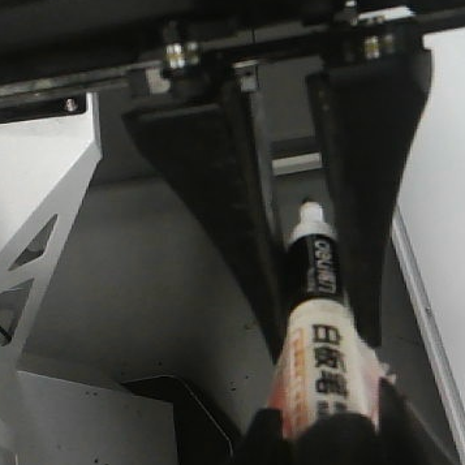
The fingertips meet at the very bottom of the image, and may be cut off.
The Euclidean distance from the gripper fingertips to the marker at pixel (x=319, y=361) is two centimetres.
